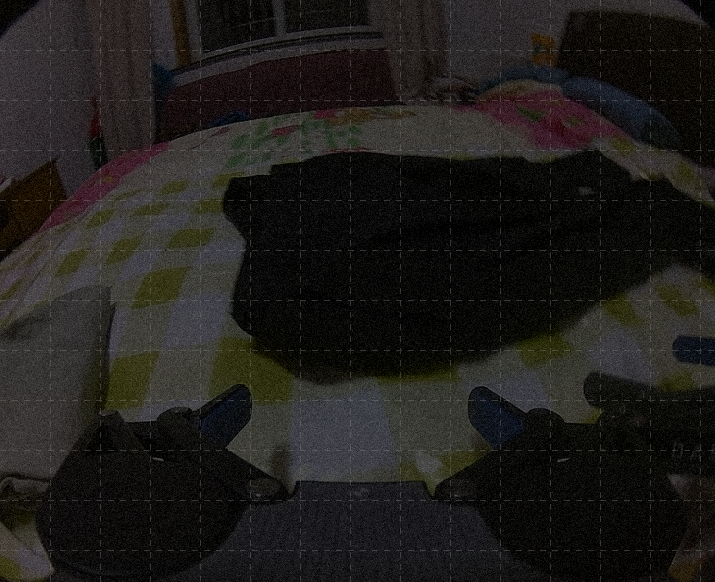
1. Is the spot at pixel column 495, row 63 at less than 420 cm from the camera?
Yes
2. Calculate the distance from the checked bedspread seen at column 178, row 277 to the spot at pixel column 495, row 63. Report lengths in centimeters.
245 cm
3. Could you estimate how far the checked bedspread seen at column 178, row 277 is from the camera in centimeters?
31 cm
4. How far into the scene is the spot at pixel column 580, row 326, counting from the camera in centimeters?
24 cm
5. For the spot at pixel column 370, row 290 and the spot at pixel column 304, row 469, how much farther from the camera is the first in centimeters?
9 cm
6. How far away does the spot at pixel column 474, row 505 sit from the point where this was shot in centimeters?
6 cm
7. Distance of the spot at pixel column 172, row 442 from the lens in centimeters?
8 cm
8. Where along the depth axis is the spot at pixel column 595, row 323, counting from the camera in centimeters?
24 cm
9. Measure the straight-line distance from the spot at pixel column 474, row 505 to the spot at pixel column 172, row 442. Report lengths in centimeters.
8 cm
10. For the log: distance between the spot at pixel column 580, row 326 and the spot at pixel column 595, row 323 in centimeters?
2 cm
